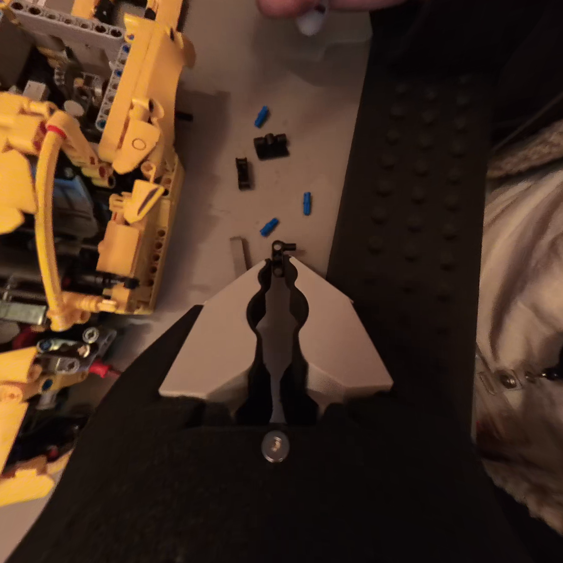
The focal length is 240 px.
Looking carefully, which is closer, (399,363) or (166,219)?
(399,363)

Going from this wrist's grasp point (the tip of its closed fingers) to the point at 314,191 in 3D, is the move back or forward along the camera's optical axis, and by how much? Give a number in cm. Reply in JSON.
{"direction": "forward", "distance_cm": 2.7}

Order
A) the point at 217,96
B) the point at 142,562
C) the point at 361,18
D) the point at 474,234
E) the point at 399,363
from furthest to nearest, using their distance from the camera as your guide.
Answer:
1. the point at 361,18
2. the point at 217,96
3. the point at 474,234
4. the point at 399,363
5. the point at 142,562

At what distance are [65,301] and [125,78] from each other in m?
0.116

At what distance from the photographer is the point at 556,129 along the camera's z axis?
0.515 feet

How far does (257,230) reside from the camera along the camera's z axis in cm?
16.9

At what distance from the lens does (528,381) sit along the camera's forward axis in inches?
5.89

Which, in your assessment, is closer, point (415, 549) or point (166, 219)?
point (415, 549)

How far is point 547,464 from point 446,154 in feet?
0.686

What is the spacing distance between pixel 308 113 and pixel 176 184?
0.120 metres

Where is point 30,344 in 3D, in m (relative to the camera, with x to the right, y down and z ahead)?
(-0.117, 0.029, 0.110)

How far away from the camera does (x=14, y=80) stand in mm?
132

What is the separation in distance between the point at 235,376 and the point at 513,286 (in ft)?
0.638

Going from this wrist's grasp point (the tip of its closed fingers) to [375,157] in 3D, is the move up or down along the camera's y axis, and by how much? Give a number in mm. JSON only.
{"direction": "up", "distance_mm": 76}

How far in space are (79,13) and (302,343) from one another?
0.274 m

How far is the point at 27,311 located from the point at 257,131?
0.579 feet

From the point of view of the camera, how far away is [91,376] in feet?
0.455

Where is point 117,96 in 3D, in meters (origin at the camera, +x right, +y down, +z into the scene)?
(-0.083, -0.094, 0.120)

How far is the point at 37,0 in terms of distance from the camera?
17.0cm

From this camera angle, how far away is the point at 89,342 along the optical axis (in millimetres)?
117

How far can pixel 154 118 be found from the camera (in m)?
0.127

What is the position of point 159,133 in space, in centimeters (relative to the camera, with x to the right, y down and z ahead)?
(-6.4, -7.7, 12.3)

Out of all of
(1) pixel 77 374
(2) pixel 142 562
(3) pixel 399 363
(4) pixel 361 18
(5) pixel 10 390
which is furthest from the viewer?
(4) pixel 361 18

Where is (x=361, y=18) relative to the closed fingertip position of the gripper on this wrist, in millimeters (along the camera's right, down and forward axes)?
(72, -221, 60)

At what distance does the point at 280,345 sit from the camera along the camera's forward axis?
0.157 meters

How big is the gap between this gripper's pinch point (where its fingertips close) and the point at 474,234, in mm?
133
